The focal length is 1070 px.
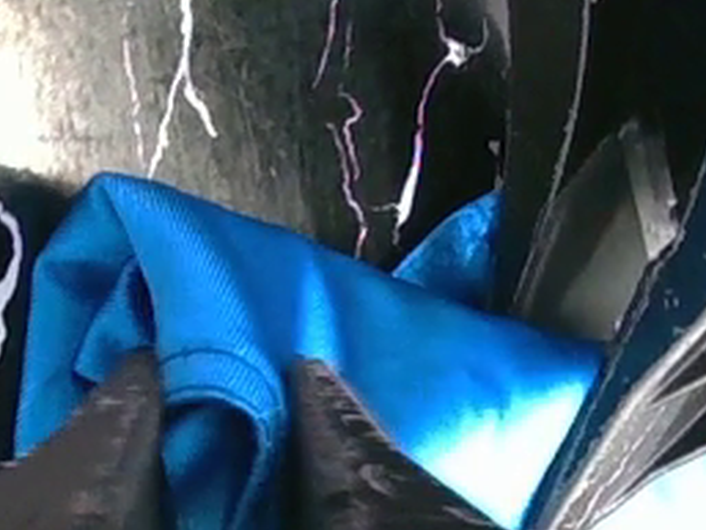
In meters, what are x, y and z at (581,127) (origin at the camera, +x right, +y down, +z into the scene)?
(0.042, -0.026, 0.204)

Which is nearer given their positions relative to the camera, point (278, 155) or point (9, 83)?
point (9, 83)

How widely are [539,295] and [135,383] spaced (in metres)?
0.11

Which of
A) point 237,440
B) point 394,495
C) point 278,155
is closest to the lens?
point 394,495

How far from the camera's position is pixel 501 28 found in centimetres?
23.9

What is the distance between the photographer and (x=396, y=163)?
0.703 ft

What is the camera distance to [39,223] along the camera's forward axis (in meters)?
0.15

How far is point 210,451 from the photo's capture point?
0.420 ft

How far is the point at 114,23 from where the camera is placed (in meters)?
0.16

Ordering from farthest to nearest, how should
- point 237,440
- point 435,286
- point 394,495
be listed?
point 435,286, point 237,440, point 394,495

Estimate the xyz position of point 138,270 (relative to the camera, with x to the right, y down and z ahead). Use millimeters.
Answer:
(-29, 1, 144)

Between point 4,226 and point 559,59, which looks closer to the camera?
point 4,226

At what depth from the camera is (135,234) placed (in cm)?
14.3

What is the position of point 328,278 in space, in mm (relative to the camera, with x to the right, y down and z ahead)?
(-4, 2, 164)

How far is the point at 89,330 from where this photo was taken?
14.4cm

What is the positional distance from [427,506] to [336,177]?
11.4 cm

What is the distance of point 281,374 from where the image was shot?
5.39 inches

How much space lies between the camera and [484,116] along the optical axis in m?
0.24

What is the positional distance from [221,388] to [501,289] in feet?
0.35

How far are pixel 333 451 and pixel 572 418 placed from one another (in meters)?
0.10

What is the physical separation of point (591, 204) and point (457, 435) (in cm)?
6.0

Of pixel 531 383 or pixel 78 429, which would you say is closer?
pixel 78 429

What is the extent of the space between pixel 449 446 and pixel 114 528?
0.305 ft
